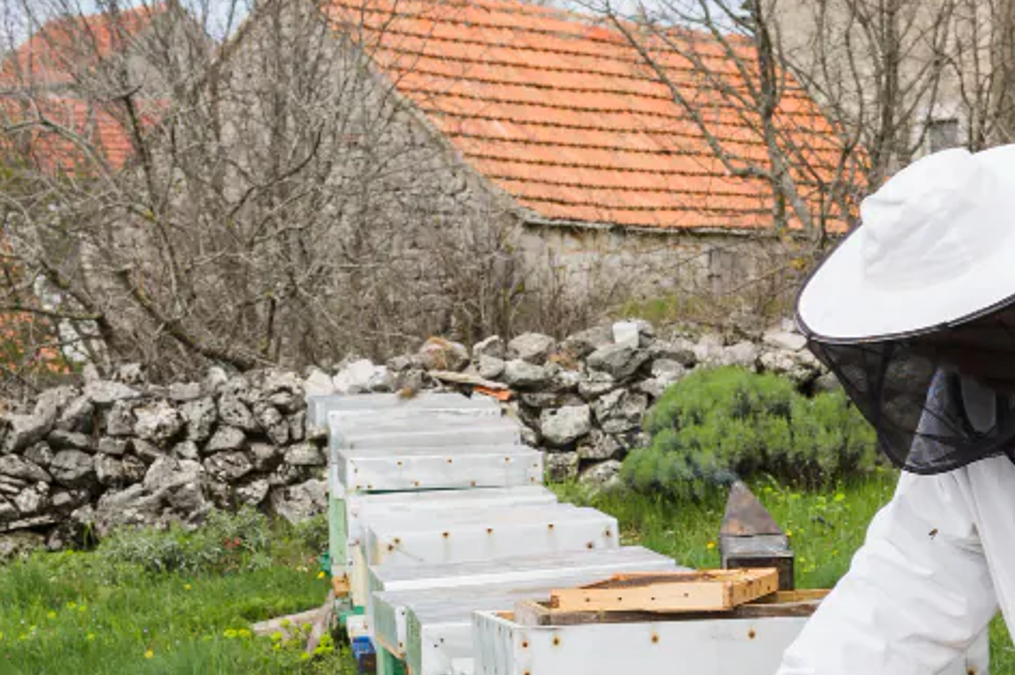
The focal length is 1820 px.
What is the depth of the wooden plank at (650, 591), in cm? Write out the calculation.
Endpoints: (549, 598), (779, 588)
Real size ≈ 35.4 cm
Apparent size = sqrt((779 - 549)^2 + (598 - 588)^2) = 230 px
Distance from the camera = focal length * real size / apparent size = 1820 * 35.4 / 230 = 280.1 cm
